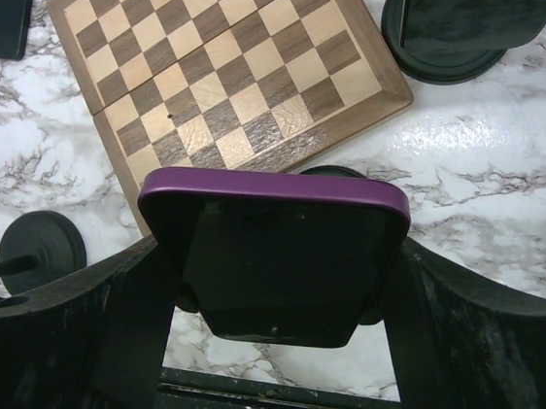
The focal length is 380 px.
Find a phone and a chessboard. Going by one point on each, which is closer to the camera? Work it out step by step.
Phone: at (284, 255), depth: about 11.6 cm
Chessboard: at (219, 54), depth: about 36.0 cm
Compare the depths: 11.6 < 36.0
Closer: phone
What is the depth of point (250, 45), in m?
0.353
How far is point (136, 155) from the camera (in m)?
0.382
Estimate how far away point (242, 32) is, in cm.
35.5
